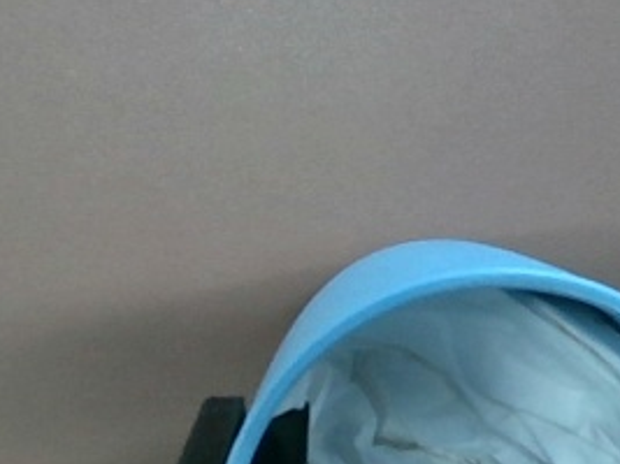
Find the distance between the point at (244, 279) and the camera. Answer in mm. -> 232 millimeters
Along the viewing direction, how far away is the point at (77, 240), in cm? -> 23.3 centimeters
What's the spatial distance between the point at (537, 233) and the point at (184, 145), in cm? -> 9.2 centimeters
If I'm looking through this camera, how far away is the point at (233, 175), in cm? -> 22.9 centimeters
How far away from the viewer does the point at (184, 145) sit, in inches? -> 9.0 inches
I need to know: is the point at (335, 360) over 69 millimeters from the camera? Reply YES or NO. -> YES
